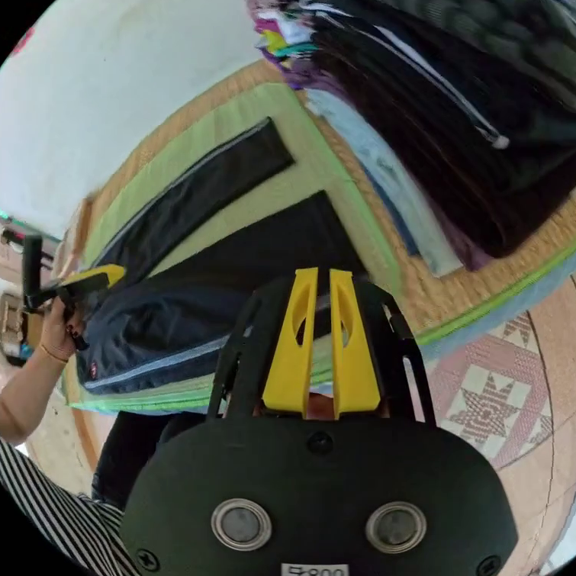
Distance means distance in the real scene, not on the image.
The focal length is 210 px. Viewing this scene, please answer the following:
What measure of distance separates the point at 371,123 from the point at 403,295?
212mm

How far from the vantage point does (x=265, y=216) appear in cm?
33.5

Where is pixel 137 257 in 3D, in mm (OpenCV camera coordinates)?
(-384, -72, 476)

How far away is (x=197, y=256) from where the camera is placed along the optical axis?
37.6cm

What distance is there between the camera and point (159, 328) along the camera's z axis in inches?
14.95

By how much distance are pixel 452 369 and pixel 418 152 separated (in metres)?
0.814

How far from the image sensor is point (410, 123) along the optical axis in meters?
0.148

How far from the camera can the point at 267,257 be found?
312 mm

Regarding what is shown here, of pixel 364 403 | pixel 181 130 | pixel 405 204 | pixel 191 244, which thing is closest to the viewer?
pixel 364 403

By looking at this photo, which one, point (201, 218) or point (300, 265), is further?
point (201, 218)

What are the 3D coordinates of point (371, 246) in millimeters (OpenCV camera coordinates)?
(105, -53, 256)

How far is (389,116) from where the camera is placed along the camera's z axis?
16.7 cm

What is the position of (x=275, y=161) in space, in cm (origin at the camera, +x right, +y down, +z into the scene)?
(-2.9, -23.1, 35.6)

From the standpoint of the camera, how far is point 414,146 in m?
0.161

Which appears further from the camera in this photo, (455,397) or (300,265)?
(455,397)

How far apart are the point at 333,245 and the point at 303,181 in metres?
0.129

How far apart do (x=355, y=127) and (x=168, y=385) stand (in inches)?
20.25

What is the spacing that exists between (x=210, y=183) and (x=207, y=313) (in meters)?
0.275

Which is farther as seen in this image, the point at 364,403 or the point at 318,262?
the point at 318,262

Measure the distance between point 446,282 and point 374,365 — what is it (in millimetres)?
214

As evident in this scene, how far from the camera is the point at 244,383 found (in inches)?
2.63

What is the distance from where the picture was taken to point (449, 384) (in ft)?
2.031

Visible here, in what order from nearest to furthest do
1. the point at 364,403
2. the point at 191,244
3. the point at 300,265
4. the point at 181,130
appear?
the point at 364,403 → the point at 300,265 → the point at 191,244 → the point at 181,130
